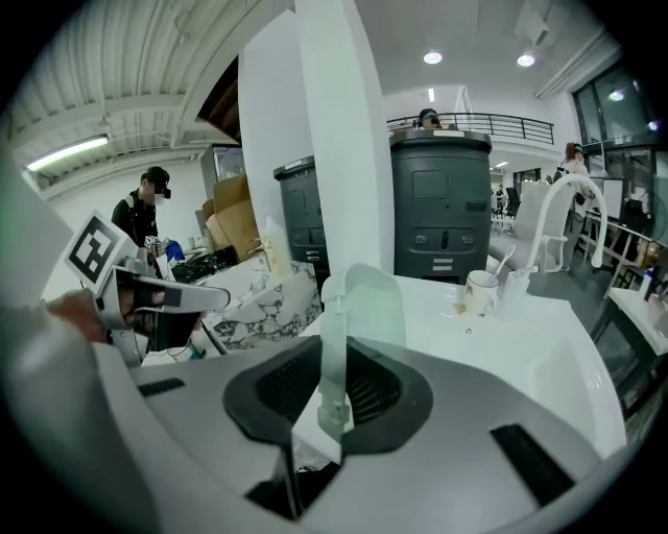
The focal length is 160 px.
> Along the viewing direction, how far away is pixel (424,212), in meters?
0.639 m.
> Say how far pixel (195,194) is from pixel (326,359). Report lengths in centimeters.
Around 402.7 cm, point to point.
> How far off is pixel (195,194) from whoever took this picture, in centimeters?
Estimated at 250.0 cm.
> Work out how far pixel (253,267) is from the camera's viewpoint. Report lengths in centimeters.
It's 85.9 cm away.
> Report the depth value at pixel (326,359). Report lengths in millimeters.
Roughly 101 mm from the viewpoint.
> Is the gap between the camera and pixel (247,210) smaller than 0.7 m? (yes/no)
No.
